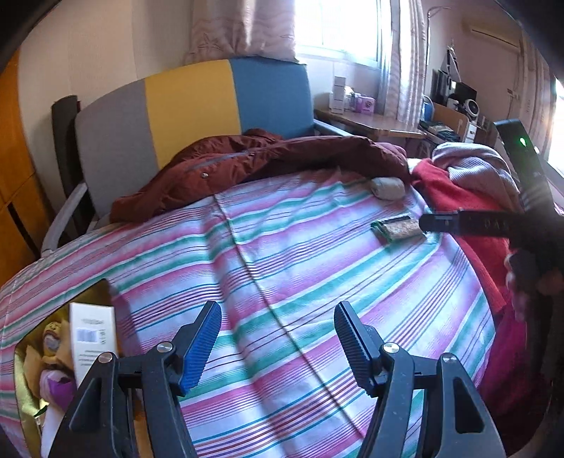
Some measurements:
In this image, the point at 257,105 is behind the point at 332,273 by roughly fifty-two centimetres.
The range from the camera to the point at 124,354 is fourteen centimetres.
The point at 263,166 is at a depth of forty-five centimetres.
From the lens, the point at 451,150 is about thirty-eight centimetres away.
